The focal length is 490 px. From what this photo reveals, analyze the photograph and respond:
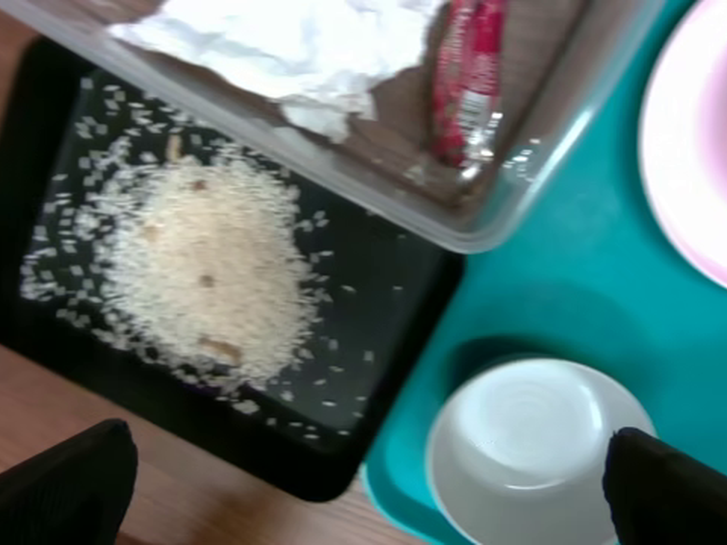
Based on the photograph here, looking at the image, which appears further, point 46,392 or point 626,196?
point 46,392

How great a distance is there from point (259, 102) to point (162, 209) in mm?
104

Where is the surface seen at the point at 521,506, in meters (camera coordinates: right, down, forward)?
(0.099, 0.146, 0.304)

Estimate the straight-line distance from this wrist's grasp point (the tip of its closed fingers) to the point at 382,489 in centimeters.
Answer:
24.8

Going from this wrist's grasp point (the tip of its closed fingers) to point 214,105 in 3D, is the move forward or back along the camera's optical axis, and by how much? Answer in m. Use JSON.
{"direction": "forward", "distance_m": 0.119}

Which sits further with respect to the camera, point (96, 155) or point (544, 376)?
point (96, 155)

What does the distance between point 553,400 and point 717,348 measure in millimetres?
101

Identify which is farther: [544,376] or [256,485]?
[256,485]

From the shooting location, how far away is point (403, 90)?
281 millimetres

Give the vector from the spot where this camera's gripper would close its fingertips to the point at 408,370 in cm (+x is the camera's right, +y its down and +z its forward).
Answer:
(2.6, 2.7, 20.6)

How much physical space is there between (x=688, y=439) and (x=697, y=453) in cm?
1.1

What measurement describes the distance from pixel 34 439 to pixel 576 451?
0.377 meters

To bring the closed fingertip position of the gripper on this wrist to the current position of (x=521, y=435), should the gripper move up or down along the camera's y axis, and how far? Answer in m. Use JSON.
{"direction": "down", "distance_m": 0.070}

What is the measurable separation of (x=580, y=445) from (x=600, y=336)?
7.1 cm

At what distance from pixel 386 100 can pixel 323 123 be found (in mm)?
39

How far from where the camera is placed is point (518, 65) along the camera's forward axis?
0.893ft

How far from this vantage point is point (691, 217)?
26.2 cm

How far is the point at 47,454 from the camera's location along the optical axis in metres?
0.077

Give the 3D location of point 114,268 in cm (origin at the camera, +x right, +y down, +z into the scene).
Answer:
(-16.5, -0.3, 32.9)

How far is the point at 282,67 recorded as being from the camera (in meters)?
0.248

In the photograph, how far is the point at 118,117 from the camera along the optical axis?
0.312 m

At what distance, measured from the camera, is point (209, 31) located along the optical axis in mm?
240

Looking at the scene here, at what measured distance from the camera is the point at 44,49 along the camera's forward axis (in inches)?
10.95

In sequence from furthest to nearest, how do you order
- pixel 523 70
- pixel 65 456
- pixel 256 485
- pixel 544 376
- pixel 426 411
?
1. pixel 256 485
2. pixel 426 411
3. pixel 544 376
4. pixel 523 70
5. pixel 65 456

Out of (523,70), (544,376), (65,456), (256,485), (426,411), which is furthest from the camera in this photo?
(256,485)

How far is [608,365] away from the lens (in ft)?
0.976

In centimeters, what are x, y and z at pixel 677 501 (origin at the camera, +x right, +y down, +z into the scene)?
(4.8, 3.5, 7.3)
